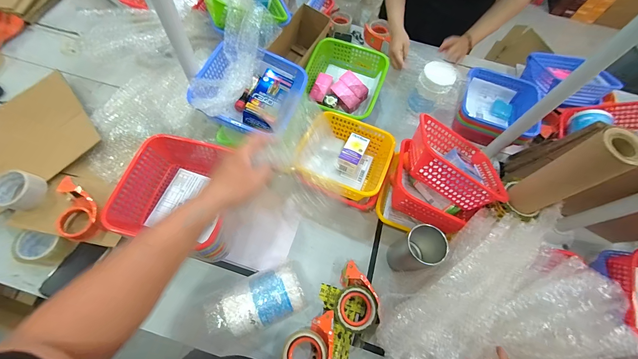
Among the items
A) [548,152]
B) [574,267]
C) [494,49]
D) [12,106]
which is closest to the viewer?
[574,267]

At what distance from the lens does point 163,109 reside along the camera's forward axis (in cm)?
72.2

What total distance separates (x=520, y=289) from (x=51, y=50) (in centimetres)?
161.4

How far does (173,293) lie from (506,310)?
0.73 metres

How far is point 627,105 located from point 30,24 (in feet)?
6.62

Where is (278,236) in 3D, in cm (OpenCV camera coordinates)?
(-10.6, 14.9, 72.4)

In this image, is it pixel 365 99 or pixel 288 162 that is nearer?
pixel 288 162

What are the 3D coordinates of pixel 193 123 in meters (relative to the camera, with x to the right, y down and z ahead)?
(-0.334, -0.149, 0.732)

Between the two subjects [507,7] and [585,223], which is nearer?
[585,223]

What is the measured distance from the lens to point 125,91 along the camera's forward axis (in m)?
0.79

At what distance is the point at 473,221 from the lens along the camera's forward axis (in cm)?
57.6

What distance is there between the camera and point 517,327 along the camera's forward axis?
50.8cm

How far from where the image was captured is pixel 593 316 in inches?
19.75

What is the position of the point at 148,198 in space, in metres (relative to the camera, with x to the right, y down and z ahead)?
(-0.377, 0.042, 0.606)

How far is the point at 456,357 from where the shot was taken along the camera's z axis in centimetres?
48.9

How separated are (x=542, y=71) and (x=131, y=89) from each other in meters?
1.36

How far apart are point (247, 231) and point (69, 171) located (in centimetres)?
47.7

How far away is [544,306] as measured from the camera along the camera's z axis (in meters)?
0.50

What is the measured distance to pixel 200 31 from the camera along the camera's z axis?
79.2cm

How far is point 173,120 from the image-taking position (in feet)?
2.34

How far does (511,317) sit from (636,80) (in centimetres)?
135.9

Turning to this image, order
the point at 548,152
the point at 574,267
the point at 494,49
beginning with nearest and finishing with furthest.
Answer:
the point at 574,267, the point at 548,152, the point at 494,49
